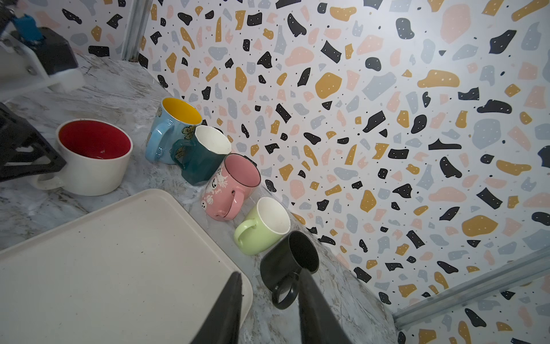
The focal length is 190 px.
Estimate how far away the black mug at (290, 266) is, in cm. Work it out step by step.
Actual size ≈ 12.1 cm
Opposite edges: (268, 288), (313, 245)
Size in pixels = sqrt((313 - 268)^2 + (288 - 245)^2) = 62 px
Depth = focal length * actual size / size in pixels = 190 * 12.1 / 62 = 37.1 cm
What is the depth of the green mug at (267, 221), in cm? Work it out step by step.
Actual size ≈ 12.0 cm
Opposite edges: (240, 249), (283, 206)
Size in pixels = sqrt((283 - 240)^2 + (249 - 206)^2) = 61 px
Depth = focal length * actual size / size in pixels = 190 * 12.0 / 61 = 37.4 cm
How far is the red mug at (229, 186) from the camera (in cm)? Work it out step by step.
Actual size ≈ 13.7 cm
Opposite edges: (209, 215), (249, 160)
Size in pixels = sqrt((249 - 209)^2 + (215 - 160)^2) = 68 px
Depth = focal length * actual size / size in pixels = 190 * 13.7 / 68 = 38.3 cm
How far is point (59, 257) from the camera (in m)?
0.24
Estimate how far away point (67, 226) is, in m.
0.25
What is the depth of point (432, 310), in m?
0.56
